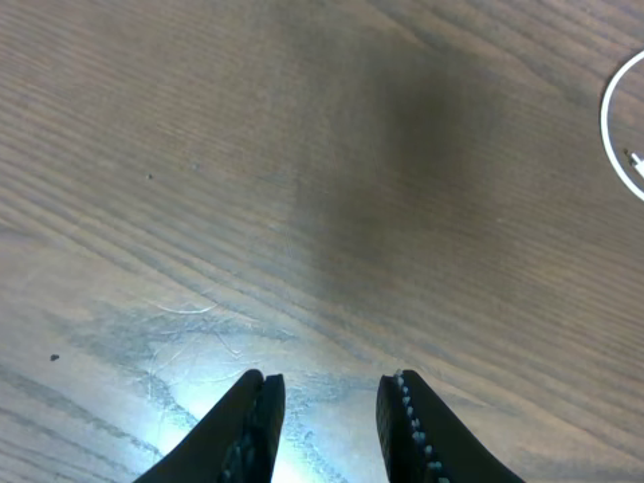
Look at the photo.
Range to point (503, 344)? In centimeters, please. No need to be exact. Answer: ~23 centimeters.
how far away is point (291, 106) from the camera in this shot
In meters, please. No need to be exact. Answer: ~0.24 meters.
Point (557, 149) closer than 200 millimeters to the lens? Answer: No.
